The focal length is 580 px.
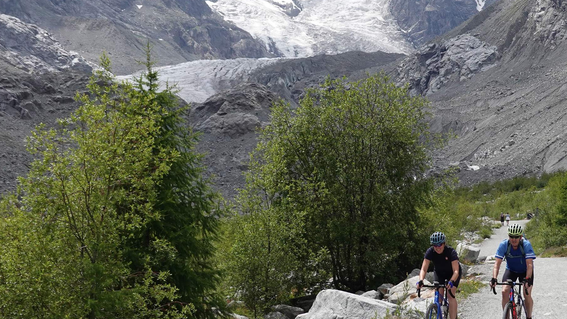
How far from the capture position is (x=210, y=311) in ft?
68.3

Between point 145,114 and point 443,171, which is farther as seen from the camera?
point 443,171

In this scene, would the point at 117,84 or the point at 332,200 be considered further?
the point at 332,200

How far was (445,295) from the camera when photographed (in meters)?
11.7

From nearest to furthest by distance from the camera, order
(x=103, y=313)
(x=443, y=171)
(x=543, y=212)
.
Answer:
1. (x=103, y=313)
2. (x=443, y=171)
3. (x=543, y=212)

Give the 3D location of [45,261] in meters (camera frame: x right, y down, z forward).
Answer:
(-5.99, 2.56, 15.43)

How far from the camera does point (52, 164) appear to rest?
16148 mm

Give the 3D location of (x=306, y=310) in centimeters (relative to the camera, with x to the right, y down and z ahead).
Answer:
(108, 672, 2627)

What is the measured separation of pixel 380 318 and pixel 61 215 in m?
9.16

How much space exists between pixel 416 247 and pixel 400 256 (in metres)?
0.90

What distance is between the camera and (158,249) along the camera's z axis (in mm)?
18618

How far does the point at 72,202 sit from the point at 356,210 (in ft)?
48.1

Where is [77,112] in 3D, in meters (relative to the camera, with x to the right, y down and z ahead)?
(-6.06, -1.40, 17.59)

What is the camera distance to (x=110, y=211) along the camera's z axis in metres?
16.6

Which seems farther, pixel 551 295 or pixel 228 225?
pixel 228 225

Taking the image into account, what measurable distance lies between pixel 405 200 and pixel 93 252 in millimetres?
15953

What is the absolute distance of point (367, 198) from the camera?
27.6 meters

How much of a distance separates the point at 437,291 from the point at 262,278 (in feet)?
46.4

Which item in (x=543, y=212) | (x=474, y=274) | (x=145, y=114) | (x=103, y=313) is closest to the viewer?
(x=103, y=313)

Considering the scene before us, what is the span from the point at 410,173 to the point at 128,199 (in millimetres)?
15754

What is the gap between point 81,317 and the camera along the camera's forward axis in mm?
15679

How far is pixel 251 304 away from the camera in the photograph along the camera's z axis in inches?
995

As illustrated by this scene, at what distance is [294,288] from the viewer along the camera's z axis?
27.5 m
